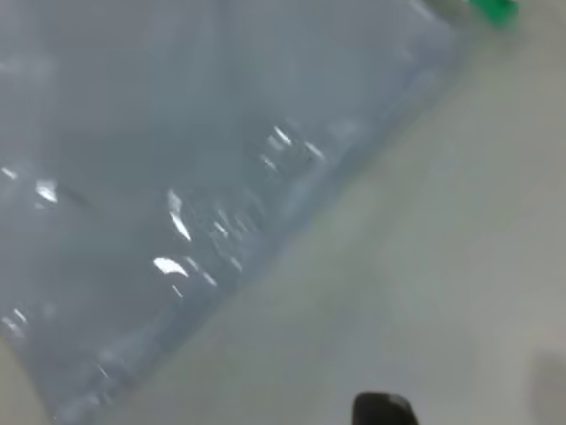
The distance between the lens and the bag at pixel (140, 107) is 35.6 cm.
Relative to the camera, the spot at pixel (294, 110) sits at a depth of 33.5 cm.
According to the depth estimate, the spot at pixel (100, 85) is 36.3 cm from the camera.
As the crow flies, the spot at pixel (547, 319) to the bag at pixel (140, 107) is 17.6 cm.
